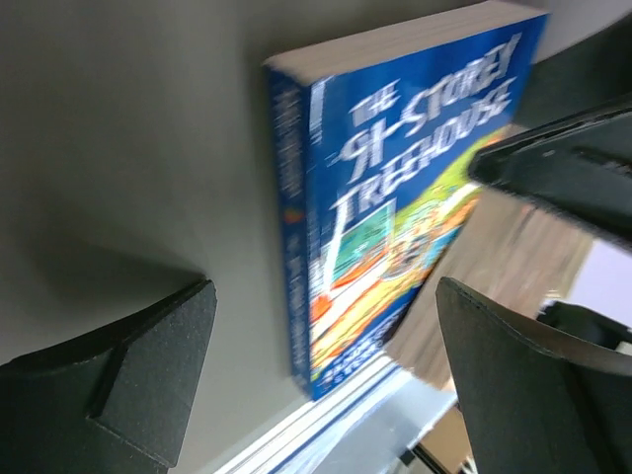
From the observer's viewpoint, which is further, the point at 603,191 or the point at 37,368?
the point at 603,191

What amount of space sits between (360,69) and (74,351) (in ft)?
0.33

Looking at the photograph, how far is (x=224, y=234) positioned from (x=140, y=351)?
0.185 feet

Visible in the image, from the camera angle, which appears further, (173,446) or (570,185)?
(570,185)

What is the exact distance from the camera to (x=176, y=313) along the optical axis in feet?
0.37

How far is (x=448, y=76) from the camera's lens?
0.14m

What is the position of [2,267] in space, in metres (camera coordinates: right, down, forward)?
(-0.080, 0.007, 0.096)

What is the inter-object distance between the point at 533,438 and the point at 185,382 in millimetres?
96

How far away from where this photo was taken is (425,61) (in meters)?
0.13

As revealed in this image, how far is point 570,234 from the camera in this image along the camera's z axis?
0.23 metres

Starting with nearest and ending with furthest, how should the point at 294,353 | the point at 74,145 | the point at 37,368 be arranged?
1. the point at 37,368
2. the point at 74,145
3. the point at 294,353

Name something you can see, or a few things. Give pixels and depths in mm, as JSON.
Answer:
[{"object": "blue book", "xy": [395, 197], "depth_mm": 163}]

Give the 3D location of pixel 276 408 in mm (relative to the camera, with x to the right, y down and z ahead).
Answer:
(-29, 113, 254)

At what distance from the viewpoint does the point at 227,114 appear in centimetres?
11.6

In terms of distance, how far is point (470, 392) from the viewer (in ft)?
0.37

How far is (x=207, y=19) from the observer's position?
0.10m

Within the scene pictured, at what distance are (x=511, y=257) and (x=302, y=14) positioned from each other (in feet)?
0.59

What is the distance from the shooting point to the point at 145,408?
95 mm
